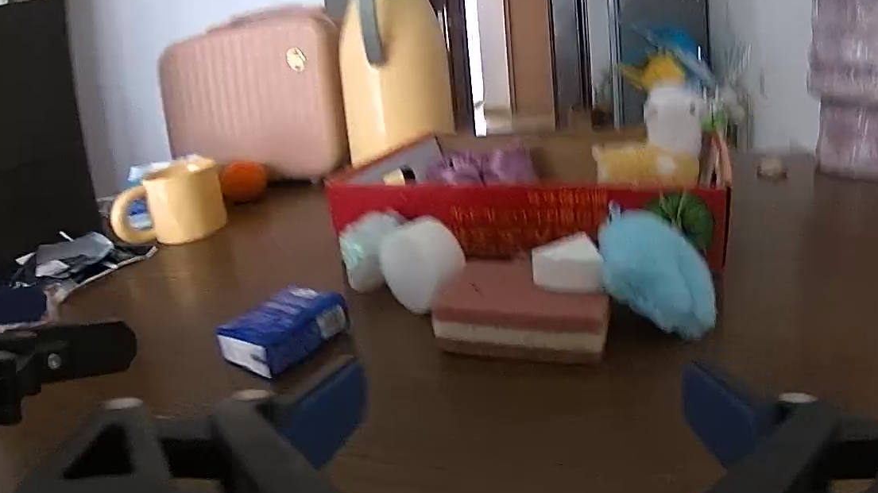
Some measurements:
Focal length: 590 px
The layered brown sponge at pixel x=521, y=317, the white wedge sponge at pixel x=566, y=263: which is bigger in real life?
layered brown sponge

To drag the blue tissue pack across to the red box at pixel x=525, y=209, does it go up or down in the image?
up

If we moved the blue plush instead of the camera, which way sideways would it need to go to be horizontally centred in the photo?
left

Horizontal direction for moving the blue tissue pack to the blue plush? (left/right)
right

